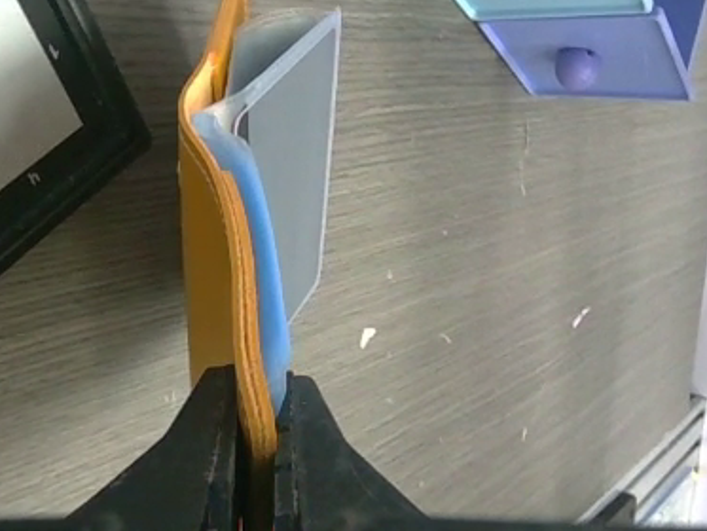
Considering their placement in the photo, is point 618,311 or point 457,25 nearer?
point 457,25

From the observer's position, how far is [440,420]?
0.40m

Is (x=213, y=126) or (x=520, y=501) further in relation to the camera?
(x=520, y=501)

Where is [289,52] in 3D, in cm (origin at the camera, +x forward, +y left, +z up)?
(19.0, 1.5, 4.9)

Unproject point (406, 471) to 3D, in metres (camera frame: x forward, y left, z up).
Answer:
(0.379, -0.024, -0.095)

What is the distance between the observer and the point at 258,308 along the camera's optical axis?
125 mm

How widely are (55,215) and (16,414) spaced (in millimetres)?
60

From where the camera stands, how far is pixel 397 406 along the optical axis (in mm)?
365

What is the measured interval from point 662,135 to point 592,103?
134mm

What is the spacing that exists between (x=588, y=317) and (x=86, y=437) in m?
0.39

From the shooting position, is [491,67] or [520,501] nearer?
[491,67]

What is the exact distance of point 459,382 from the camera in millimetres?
410

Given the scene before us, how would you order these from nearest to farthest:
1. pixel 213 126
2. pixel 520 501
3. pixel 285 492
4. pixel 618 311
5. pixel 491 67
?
pixel 285 492 → pixel 213 126 → pixel 491 67 → pixel 520 501 → pixel 618 311

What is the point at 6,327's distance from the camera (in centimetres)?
20.3

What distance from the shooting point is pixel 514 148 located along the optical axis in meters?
0.42

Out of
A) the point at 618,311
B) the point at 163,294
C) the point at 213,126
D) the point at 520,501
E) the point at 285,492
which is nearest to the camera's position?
the point at 285,492

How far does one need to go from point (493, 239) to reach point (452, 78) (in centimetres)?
9.2

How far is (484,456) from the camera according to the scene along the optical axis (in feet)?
1.46

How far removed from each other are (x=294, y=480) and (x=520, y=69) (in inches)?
13.54

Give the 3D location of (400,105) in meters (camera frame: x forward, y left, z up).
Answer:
(0.334, -0.018, 0.064)

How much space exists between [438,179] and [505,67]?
0.07 m

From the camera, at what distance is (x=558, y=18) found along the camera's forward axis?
34.4 cm

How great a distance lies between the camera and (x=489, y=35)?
37.5 cm
